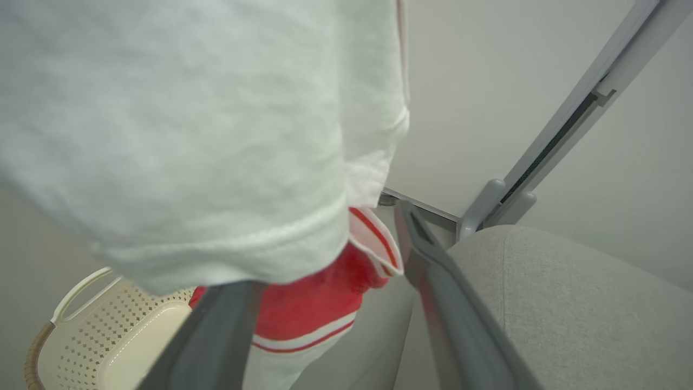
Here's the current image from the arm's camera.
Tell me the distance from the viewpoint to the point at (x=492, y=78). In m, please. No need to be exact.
approximately 0.53 meters
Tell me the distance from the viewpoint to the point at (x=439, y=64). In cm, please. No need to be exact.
approximately 55 centimeters
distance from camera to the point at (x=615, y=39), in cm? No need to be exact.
approximately 42 centimeters
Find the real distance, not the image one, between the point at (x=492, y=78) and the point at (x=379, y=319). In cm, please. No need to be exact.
approximately 57 centimeters
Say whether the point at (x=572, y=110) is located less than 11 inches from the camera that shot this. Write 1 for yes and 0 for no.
0
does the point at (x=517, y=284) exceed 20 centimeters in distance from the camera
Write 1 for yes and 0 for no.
1
